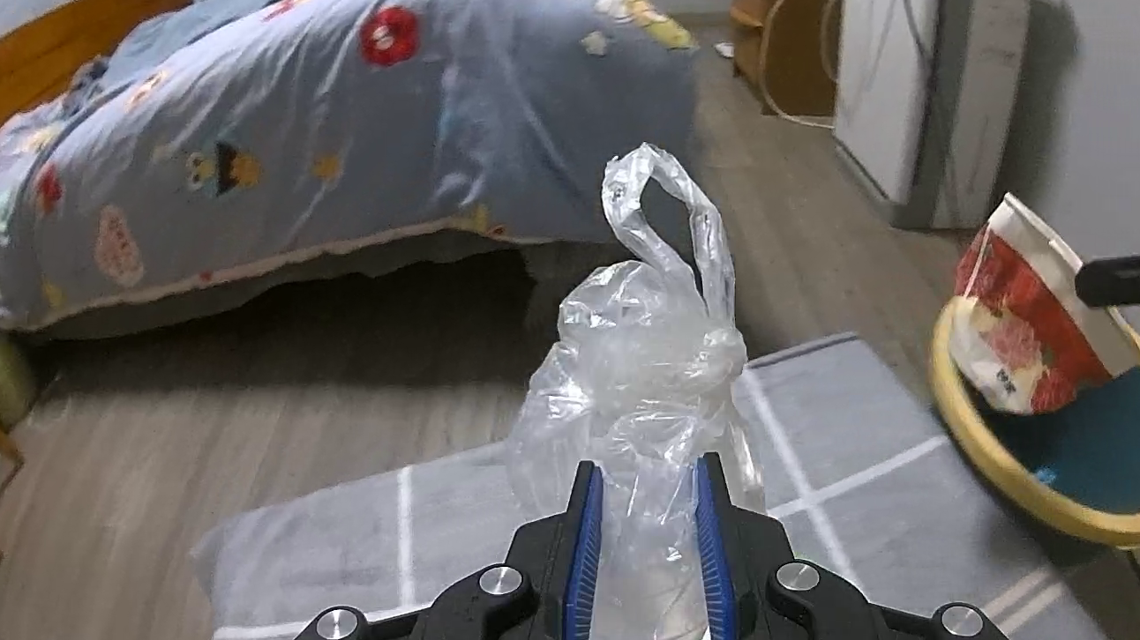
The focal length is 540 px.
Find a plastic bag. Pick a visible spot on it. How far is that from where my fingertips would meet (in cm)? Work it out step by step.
Where the fingertips would meet: at (650, 483), depth ~ 13.1 cm
Plastic bag: at (629, 390), depth ~ 12.9 cm
Ahead = object depth - fingertip depth = 12.9 - 13.1 = -0.2 cm
Right of the fingertips ~ -0.5 cm
Down from the fingertips ~ -2.3 cm
Total distance = sqrt(ahead**2 + right**2 + down**2) = sqrt((-0.2)**2 + (-0.5)**2 + (-2.3)**2) = 2.4 cm
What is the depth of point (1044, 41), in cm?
70.4
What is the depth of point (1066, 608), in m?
0.226
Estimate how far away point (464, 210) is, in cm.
58.7
